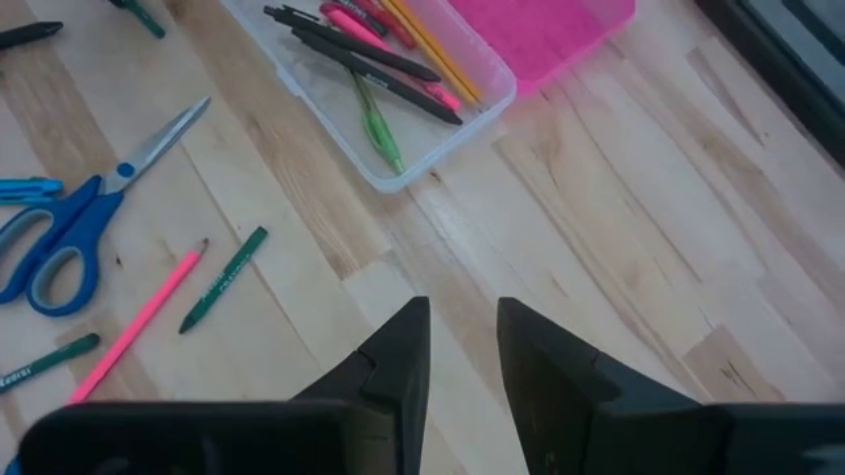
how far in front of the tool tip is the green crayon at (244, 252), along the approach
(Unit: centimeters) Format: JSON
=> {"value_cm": 18.4}
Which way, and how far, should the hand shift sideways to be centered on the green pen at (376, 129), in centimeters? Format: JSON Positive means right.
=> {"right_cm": -4.7}
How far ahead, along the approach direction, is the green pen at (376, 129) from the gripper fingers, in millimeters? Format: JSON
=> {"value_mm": 236}
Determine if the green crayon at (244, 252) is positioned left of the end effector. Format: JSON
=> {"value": true}
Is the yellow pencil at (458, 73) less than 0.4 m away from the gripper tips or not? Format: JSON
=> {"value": true}
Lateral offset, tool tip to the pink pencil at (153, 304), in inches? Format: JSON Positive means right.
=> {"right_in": -7.6}
